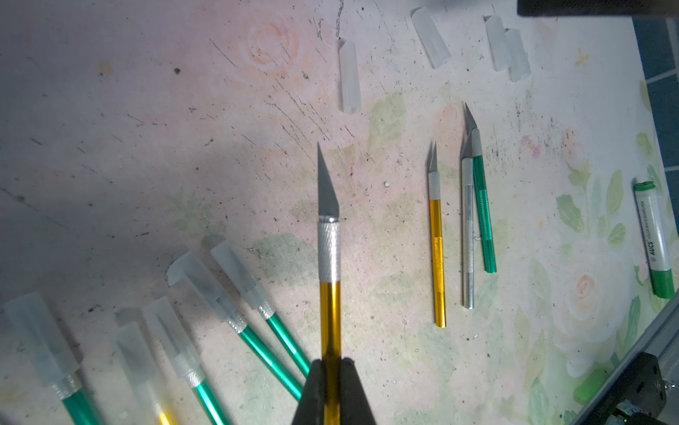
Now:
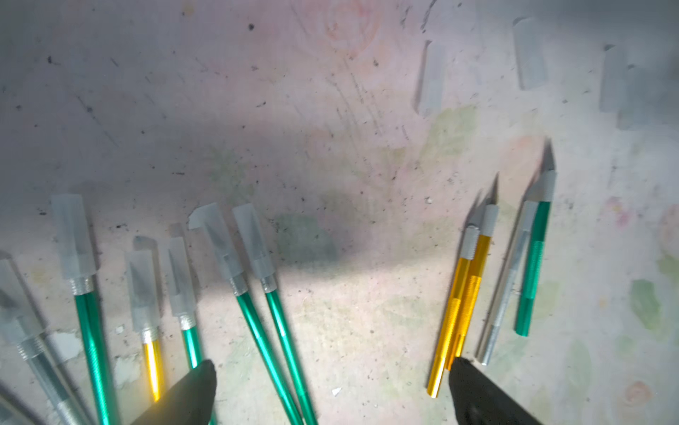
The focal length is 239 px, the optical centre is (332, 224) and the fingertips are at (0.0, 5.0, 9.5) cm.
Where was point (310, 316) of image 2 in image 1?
[314, 325]
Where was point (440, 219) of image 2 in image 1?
[401, 197]
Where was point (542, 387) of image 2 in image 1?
[519, 309]
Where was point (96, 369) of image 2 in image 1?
out of view
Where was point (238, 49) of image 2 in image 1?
[170, 95]
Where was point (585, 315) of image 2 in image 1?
[532, 237]
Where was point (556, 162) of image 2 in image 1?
[475, 121]
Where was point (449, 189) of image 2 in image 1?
[400, 169]
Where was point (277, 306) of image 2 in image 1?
[281, 327]
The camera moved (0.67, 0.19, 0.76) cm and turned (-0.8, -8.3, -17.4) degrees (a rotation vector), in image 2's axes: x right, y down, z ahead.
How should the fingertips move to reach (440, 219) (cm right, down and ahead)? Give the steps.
Same point in image 1: (401, 197)
Lens distortion: small
With the camera's turn undone = (401, 197) rotated by (0.8, 8.3, 17.4) degrees = (446, 221)
Shift in x = 446 - 440 = 6 px, too small to triangulate
Depth by eye ≈ 16.0 cm
Right of the camera = (x - centre x) * depth / focal length = (440 - 332) * 16.0 / 239 = 7.2 cm
Down from the camera = (y - centre y) * depth / focal length = (219 - 224) * 16.0 / 239 = -0.3 cm
From the fingertips = (right, down, depth) - fingertips = (7.2, -0.3, 16.0) - (0.0, 5.0, 9.5) = (7.2, -5.3, 6.5) cm
Would the fingertips close on that exact spot? no
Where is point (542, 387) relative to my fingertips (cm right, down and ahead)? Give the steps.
Same point in image 1: (519, 309)
Lens distortion: small
With the camera's turn undone = (519, 309) rotated by (0.8, 8.3, 17.4) degrees = (540, 380)
Shift in y = 380 - 387 = -7 px, too small to triangulate
Depth by eye ≈ 18.8 cm
Right of the camera ≈ 16.6 cm
Down from the camera ≈ 12.0 cm
From the fingertips = (right, down, depth) - fingertips = (16.6, 12.0, 18.8) - (0.0, 5.0, 9.5) = (16.6, 7.0, 9.3) cm
Would the fingertips close on that exact spot? no
